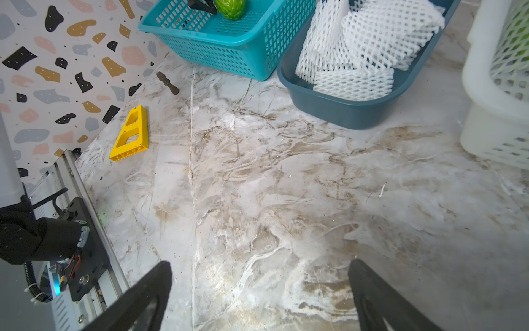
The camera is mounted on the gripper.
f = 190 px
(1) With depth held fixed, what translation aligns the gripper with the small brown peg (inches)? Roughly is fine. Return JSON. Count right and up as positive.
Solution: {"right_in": -8, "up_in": 2}
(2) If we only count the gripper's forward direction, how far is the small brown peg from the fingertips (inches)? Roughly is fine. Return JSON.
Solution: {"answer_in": 15}
